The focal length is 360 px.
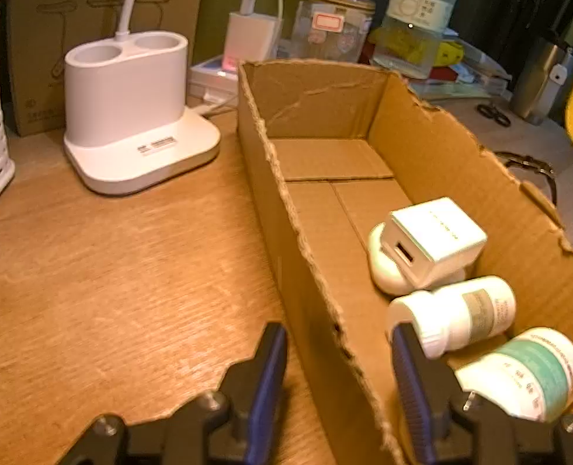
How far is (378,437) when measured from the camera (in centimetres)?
7.2

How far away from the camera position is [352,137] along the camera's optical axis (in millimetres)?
287

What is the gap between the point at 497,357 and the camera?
0.109 m

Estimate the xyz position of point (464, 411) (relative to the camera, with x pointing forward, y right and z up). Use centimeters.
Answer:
(6.7, 3.9, -4.1)

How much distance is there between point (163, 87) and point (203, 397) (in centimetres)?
21.0

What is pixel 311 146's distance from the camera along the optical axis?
0.880 feet

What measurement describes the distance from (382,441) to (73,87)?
239 mm

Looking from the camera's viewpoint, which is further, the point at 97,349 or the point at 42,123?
the point at 42,123

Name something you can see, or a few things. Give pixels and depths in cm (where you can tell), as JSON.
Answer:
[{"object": "white charger", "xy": [437, 236], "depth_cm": 15.0}, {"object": "teal-labelled jar", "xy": [531, 379], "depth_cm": 9.6}, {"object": "cardboard box", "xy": [320, 242], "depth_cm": 20.0}, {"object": "water bottle", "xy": [420, 3]}, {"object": "white pill bottle", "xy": [455, 315], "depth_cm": 13.7}]

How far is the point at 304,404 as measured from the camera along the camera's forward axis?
13.3 cm

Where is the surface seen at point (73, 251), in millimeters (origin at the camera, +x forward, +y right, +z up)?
(167, -114, -9)

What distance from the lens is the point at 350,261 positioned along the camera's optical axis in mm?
193

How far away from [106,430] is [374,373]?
0.114 meters

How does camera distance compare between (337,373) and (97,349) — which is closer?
(337,373)

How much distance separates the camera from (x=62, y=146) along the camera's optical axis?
228 millimetres

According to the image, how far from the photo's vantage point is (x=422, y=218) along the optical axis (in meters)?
0.157

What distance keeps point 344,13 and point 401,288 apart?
26.5cm
